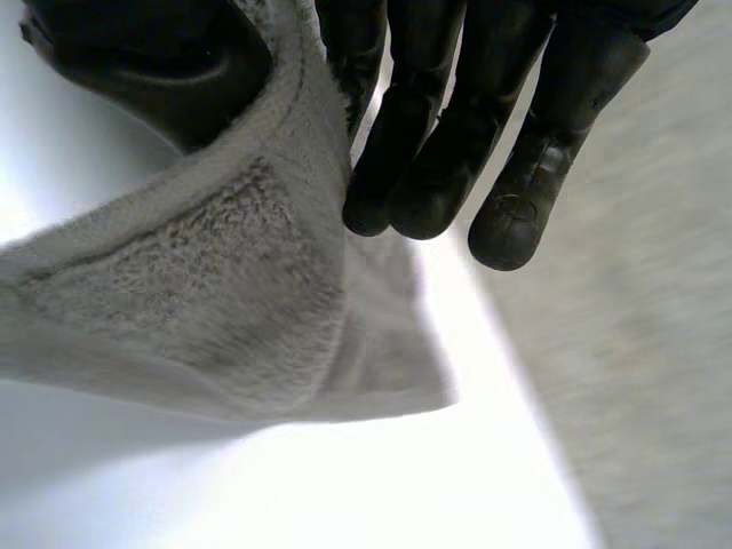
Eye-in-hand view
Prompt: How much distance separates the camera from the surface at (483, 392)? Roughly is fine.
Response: 20 inches

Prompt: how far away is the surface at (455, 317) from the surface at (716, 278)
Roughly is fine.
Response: 11 inches

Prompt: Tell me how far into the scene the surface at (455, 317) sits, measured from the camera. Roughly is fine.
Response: 20 inches

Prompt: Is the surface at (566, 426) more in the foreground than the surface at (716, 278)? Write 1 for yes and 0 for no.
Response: 0

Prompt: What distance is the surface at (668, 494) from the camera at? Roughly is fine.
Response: 21 inches

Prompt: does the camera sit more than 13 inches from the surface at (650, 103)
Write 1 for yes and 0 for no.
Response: 1

